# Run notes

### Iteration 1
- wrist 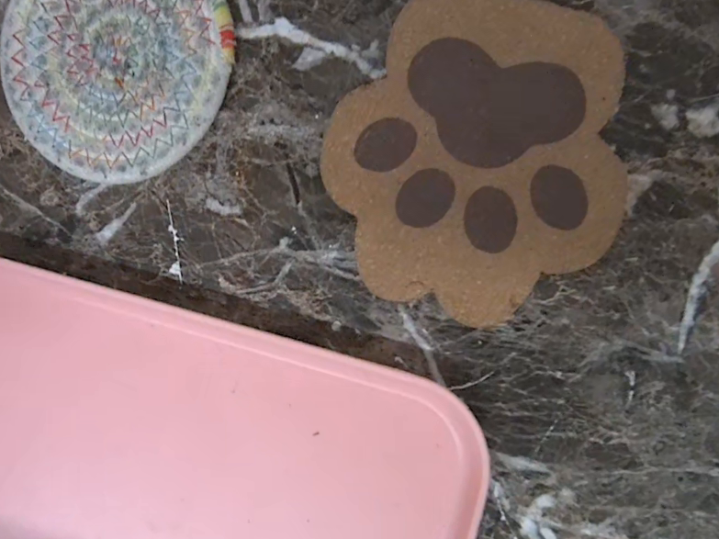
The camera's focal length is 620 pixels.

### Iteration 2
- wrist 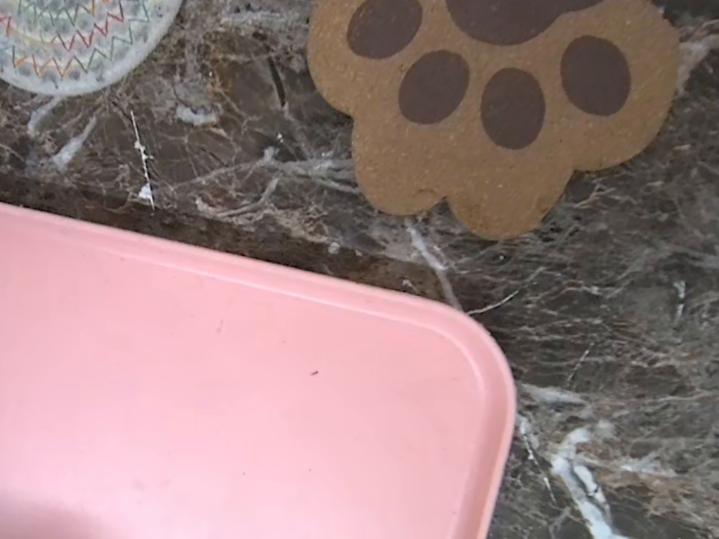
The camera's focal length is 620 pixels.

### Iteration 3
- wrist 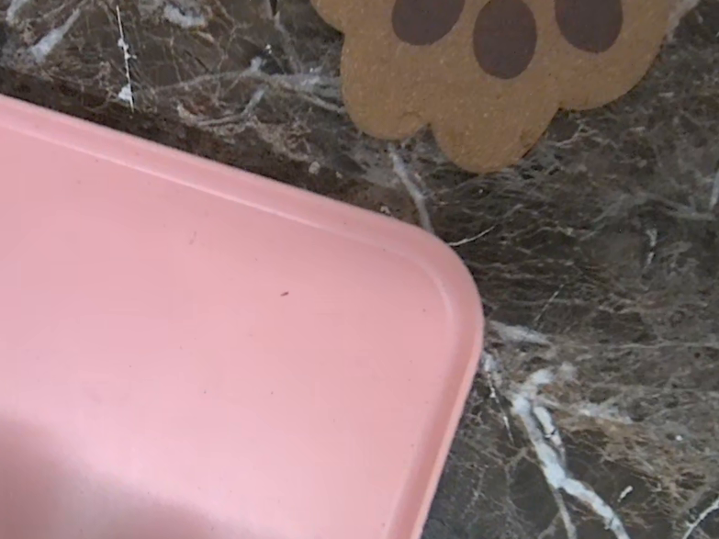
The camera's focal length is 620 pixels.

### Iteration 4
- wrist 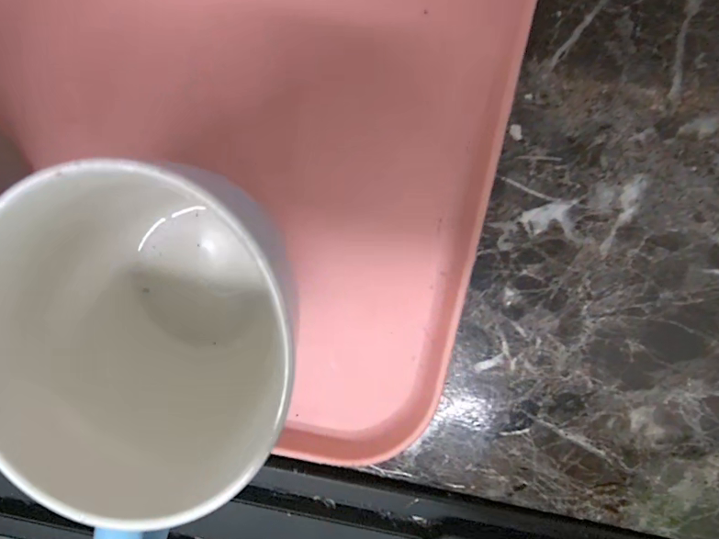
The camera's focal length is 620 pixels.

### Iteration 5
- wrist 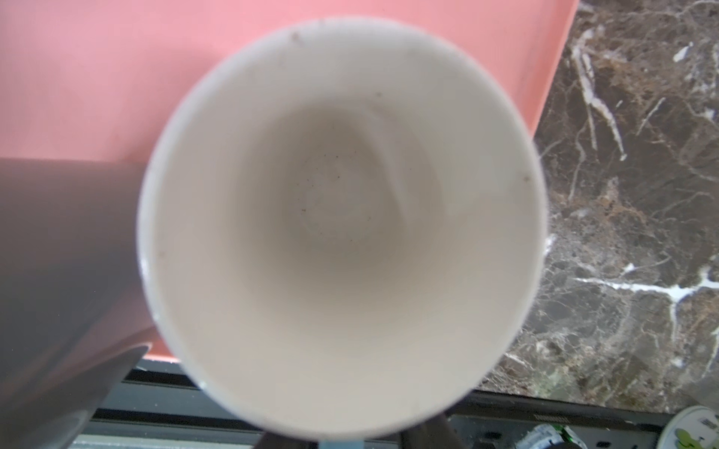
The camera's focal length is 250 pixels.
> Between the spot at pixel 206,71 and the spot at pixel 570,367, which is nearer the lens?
The spot at pixel 206,71 is closer to the camera.
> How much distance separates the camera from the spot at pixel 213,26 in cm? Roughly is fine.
13 centimetres.
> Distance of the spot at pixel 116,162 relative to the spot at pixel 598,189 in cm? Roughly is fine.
Around 30 centimetres, point to point.
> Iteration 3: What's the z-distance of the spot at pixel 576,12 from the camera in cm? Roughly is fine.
Depth: 22 centimetres.
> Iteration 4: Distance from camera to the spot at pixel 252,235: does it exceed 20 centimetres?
nope
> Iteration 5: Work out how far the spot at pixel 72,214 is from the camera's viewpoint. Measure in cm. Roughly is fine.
Approximately 7 centimetres.
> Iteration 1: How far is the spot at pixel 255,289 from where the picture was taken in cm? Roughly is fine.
Its depth is about 26 centimetres.
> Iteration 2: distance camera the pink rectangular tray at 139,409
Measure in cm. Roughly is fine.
It's roughly 22 centimetres from the lens.
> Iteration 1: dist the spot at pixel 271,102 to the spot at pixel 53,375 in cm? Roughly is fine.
15 centimetres or so.
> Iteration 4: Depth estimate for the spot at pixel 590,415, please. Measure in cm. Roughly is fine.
I'd estimate 26 centimetres.
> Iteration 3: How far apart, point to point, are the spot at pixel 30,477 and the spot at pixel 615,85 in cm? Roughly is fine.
Close to 25 centimetres.
